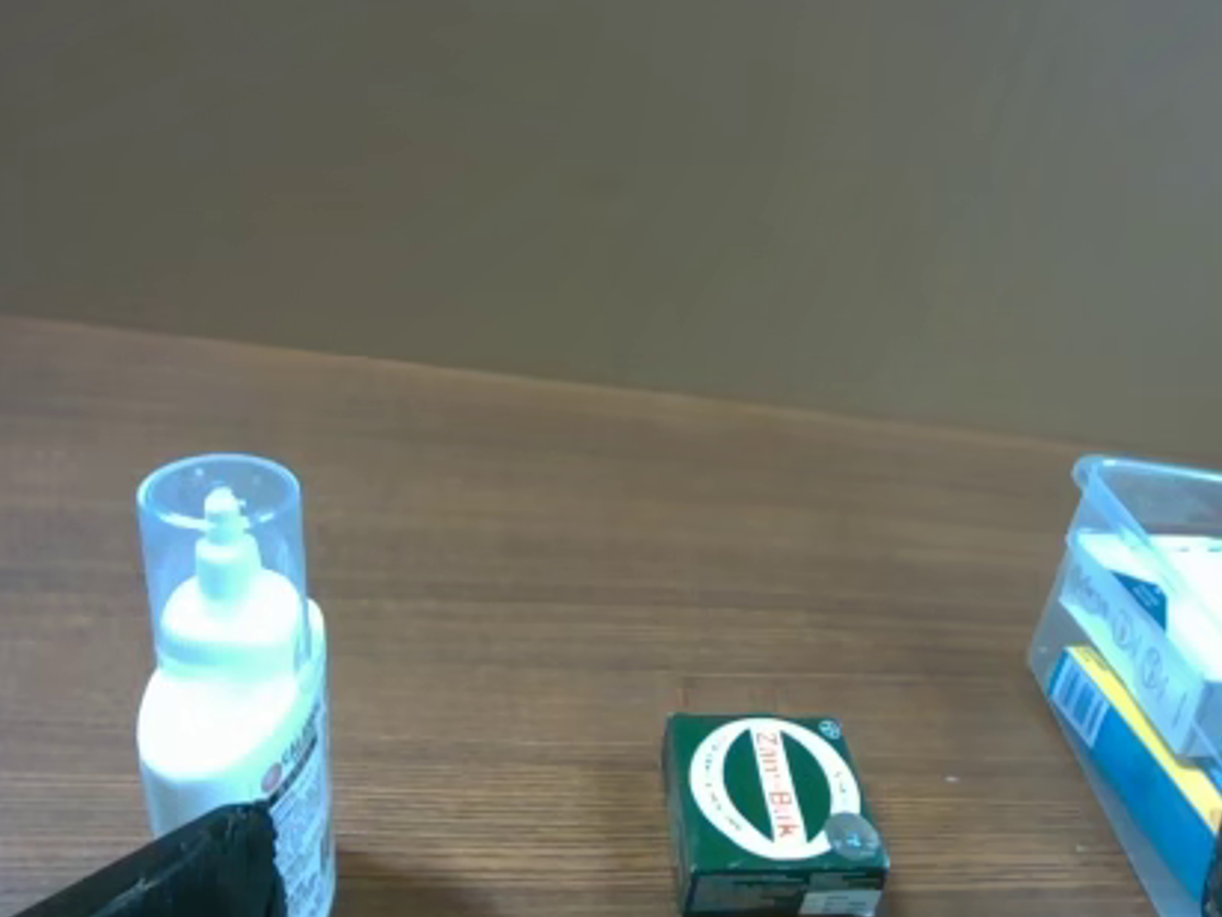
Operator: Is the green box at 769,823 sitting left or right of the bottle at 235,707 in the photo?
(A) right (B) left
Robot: A
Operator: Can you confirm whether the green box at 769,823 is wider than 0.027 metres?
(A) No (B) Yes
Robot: B
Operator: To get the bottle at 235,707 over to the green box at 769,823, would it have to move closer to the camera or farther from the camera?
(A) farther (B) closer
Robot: A
